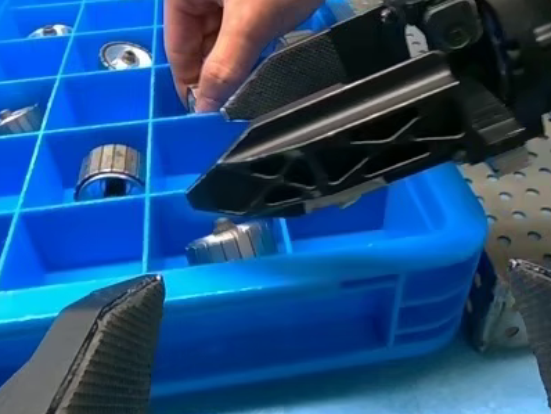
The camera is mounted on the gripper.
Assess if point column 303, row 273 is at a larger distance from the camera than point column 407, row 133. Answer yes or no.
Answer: Yes.
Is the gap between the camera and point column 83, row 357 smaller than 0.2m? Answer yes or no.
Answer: Yes.
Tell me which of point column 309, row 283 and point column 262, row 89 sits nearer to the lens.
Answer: Point column 309, row 283.
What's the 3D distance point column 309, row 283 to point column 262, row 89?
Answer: About 0.088m.
